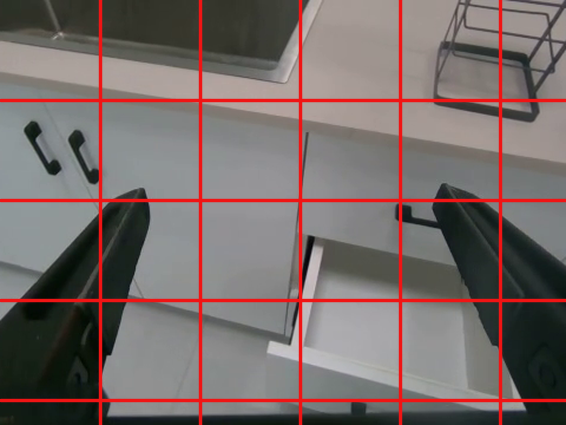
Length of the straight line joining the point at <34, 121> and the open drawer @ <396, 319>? Estimated: 66.6 centimetres.
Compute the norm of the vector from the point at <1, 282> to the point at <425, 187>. Approximately 115.5 centimetres.
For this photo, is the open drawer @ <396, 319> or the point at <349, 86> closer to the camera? The point at <349, 86> is closer to the camera.
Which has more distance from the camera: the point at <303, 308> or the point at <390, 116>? The point at <303, 308>, I'd say.
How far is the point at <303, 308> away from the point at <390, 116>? My estimate is 33.7 centimetres.
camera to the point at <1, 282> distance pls Estimated at 104.8 centimetres.
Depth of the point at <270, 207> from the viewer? Roughly 55.4 centimetres.
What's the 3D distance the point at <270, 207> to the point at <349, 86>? Close to 19.6 centimetres.
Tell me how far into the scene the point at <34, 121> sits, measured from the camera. Estimated at 52.6 centimetres.
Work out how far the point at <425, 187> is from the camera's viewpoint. Roughly 46.4 centimetres from the viewpoint.
